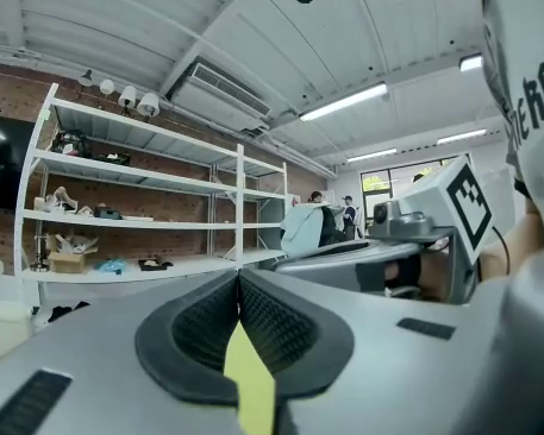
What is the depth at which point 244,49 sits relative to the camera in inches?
54.45

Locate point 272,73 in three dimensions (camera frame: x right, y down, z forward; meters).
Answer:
(0.073, -1.769, 1.794)

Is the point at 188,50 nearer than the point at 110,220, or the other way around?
the point at 110,220

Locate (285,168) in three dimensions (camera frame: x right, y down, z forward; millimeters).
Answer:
(220, -767, 2756)

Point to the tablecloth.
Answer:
[251, 392]

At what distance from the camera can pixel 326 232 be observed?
1132 millimetres

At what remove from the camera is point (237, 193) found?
197.1 centimetres

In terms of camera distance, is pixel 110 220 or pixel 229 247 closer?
pixel 110 220

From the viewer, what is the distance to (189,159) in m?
2.07

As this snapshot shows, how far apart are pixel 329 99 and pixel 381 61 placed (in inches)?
35.63

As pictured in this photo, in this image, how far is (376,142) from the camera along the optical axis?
354.3 centimetres

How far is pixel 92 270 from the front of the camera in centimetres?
94.2

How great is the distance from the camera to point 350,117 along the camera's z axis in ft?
9.44

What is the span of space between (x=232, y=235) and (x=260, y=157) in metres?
1.59

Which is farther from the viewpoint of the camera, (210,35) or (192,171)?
(192,171)

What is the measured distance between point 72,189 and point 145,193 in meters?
0.79

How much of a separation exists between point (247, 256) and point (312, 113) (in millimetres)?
2084

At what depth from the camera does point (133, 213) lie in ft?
5.21
